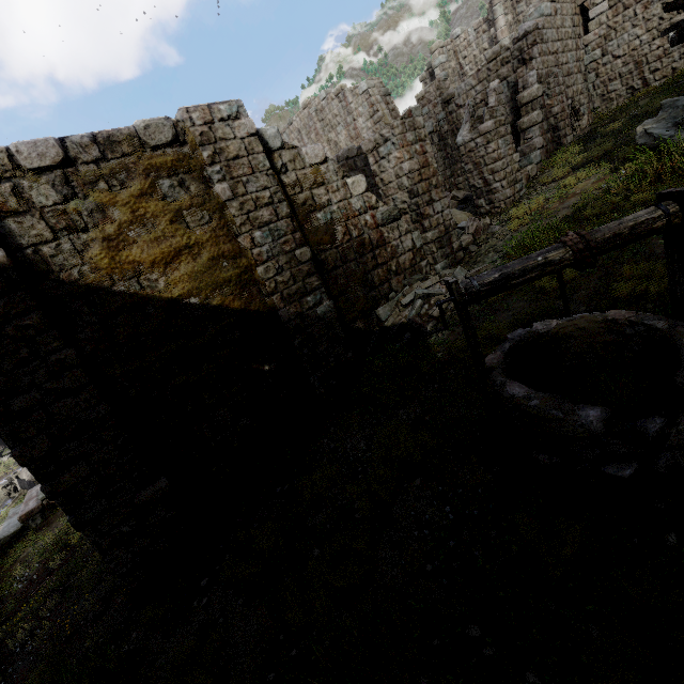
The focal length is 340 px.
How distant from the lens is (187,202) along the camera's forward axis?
21.2 feet

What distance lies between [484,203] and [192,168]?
422 inches

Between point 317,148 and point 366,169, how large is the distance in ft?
26.6

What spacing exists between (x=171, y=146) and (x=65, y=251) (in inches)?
103

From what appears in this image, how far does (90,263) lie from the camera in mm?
5656

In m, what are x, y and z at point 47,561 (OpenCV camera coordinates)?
(-7.82, 5.83, 9.08)

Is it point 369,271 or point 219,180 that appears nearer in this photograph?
point 219,180

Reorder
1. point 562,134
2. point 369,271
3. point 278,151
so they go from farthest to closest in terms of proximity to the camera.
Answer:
point 562,134 → point 369,271 → point 278,151

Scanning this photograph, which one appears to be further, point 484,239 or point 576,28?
point 576,28

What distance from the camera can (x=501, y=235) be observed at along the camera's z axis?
408 inches

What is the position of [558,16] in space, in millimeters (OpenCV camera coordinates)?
(9517, -14311, 15039)

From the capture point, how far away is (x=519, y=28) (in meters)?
14.2

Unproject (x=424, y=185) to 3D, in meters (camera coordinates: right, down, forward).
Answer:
(2.38, -4.50, 9.82)

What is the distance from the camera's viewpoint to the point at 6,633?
24.7 feet

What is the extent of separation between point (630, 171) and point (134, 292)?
1105cm

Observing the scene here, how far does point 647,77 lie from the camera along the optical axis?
51.9 feet

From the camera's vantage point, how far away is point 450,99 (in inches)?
687

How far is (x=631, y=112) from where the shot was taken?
13648 mm

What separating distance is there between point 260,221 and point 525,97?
14160 mm

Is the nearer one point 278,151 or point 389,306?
point 278,151

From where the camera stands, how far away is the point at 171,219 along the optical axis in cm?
631

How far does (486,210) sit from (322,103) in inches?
669

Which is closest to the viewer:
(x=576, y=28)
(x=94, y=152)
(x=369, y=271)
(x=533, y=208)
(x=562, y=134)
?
(x=94, y=152)
